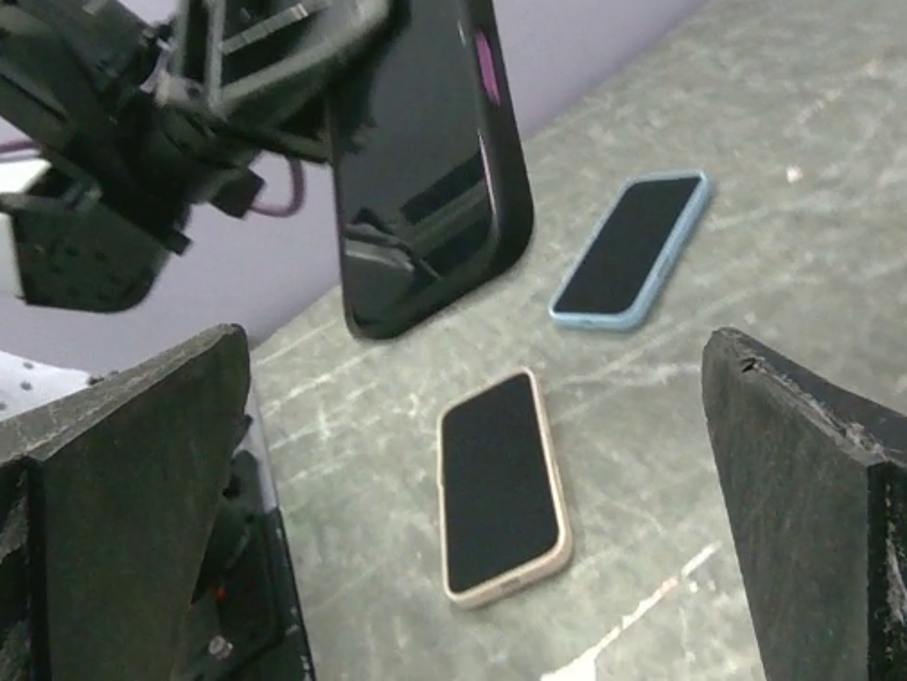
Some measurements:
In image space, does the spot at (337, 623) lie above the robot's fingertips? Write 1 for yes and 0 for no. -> 0.
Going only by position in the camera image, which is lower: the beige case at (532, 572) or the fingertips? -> The beige case at (532, 572) is lower in the camera image.
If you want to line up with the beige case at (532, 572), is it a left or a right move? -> Right for the beige case at (532, 572).
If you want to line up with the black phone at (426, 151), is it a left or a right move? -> Left for the black phone at (426, 151).
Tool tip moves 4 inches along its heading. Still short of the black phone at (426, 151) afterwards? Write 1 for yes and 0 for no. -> 0
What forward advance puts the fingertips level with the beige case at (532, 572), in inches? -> 1.9 inches.
